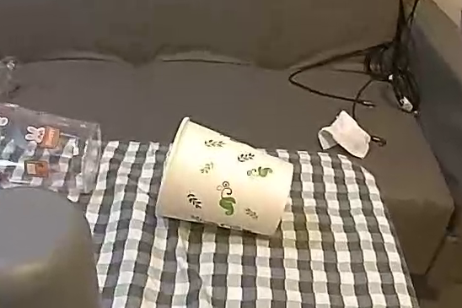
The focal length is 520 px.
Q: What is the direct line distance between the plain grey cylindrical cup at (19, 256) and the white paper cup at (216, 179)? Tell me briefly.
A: 6.3 inches
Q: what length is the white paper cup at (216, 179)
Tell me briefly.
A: It's 3.3 inches long.
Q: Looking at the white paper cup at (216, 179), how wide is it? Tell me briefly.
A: About 2.2 inches, judging by the image.
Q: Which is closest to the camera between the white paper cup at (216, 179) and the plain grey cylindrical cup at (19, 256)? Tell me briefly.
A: The plain grey cylindrical cup, by the look of it.
